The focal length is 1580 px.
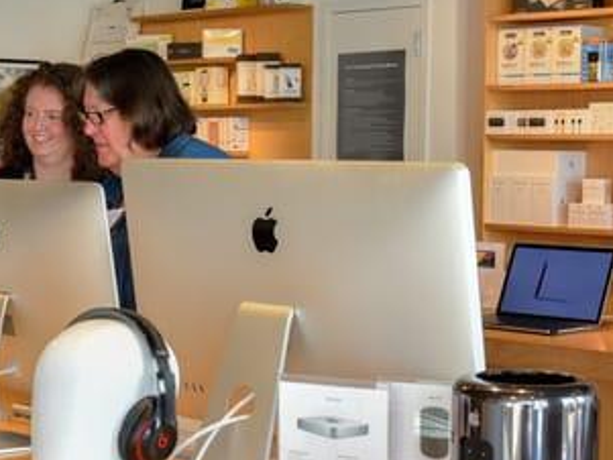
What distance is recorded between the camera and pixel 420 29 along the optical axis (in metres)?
8.34

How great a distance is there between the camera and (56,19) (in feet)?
33.7

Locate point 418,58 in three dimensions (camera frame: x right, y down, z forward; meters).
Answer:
(0.59, -0.90, 8.34)

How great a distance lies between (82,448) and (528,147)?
6.28m

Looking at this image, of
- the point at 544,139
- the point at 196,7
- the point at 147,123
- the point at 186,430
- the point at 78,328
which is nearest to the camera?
the point at 78,328

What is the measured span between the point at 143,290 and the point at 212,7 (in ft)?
22.6

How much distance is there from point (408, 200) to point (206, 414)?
1.60 ft

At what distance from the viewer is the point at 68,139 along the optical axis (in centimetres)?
409

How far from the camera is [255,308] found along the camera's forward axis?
2.27m

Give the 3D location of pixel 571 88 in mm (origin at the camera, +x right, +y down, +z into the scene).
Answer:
(1262, -677, 7652)

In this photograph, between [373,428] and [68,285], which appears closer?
[373,428]

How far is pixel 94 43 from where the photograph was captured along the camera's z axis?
407 inches

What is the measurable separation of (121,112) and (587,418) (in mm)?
2124

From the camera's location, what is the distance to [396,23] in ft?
27.8

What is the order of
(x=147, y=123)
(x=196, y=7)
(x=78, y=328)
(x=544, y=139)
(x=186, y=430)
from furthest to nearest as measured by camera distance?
(x=196, y=7) > (x=544, y=139) > (x=147, y=123) > (x=186, y=430) > (x=78, y=328)

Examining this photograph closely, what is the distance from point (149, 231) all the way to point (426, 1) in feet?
19.8

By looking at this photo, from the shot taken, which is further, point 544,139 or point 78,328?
point 544,139

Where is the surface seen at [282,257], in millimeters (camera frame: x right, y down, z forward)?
(-35, 39, 2247)

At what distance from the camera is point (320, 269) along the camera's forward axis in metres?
2.20

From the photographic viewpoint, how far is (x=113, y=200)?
3932 millimetres

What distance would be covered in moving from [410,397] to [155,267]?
0.54 metres

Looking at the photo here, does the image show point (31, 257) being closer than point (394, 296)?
No

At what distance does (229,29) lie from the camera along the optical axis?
9347 millimetres
